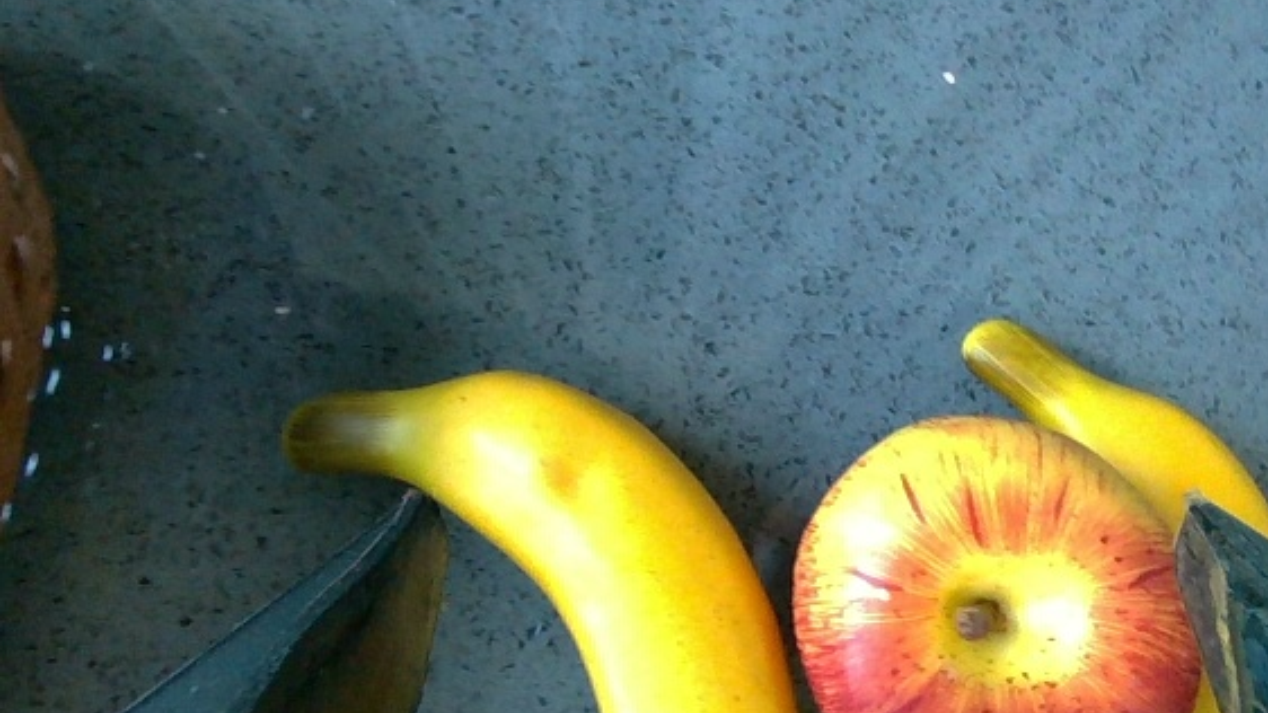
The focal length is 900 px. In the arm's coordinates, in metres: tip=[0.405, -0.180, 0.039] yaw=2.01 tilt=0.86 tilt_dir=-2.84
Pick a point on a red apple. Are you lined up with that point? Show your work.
Red apple: pixel (996, 639)
Where the gripper would land if lowered straight down: (700, 570)
Error right in the image ≈ 0.049 m
Error up in the image ≈ -0.012 m
Image right, in the arm's axes = (cos(yaw), sin(yaw)) = (cos(2.01), sin(2.01)) = (-0.425, 0.905)
Image up, in the arm's axes = (-sin(yaw), cos(yaw)) = (-0.905, -0.425)
Move = error right · image right + error up · image up = 0.049 · (-0.425, 0.905) + (-0.012) · (-0.905, -0.425) = (-0.010, 0.049) m
Goal = tip + move = (0.405, -0.180) + (-0.010, 0.049) = (0.395, -0.131) m
Length of the move = √((-0.010)² + 0.049²) = 0.050 m
Lined up (within 0.02 m)? 0.050 ≥ 0.02, so no
